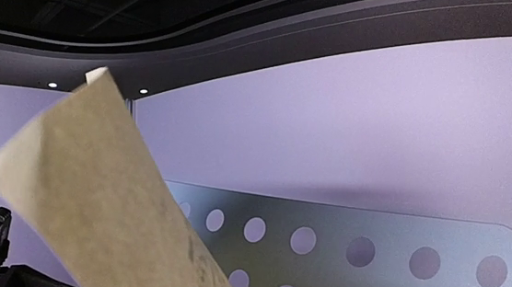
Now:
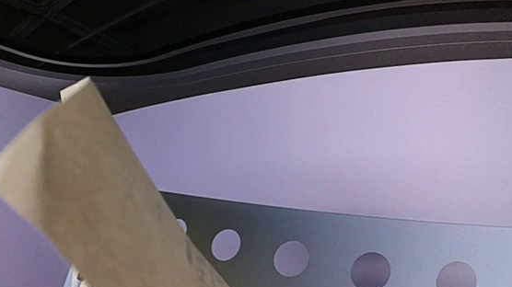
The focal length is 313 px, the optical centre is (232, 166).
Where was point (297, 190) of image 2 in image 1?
[296, 165]
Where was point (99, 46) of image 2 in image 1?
[122, 24]
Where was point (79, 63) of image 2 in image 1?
[104, 43]
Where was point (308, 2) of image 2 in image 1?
out of view
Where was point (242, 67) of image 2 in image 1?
[264, 35]
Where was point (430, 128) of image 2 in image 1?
[413, 108]
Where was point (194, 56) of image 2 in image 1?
[216, 27]
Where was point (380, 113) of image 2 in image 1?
[368, 94]
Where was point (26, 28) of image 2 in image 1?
[47, 15]
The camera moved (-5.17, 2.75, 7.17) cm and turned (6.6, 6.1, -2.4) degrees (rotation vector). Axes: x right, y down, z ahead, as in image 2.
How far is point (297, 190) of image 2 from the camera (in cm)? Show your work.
Match in image 1: (296, 165)
Lens distortion: small
With the camera's turn undone = (296, 165) rotated by (-6.6, -6.1, 2.4) degrees = (261, 203)
Parallax in x = 261 - 297 = -36 px
Pixels from centre = 261 - 232 = 29 px
Depth = (focal length · move right - pixels from centre · move ahead) / parallax = (313 · (-5.17) - 29 · 7.17) / (-36) = (-1618.21 - 207.93) / (-36) = -1826.14 / (-36) = 50.7 cm
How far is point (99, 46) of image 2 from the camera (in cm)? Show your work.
Match in image 1: (122, 24)
Lens distortion: too large to triangulate
Estimated depth ≈ 274.6 cm
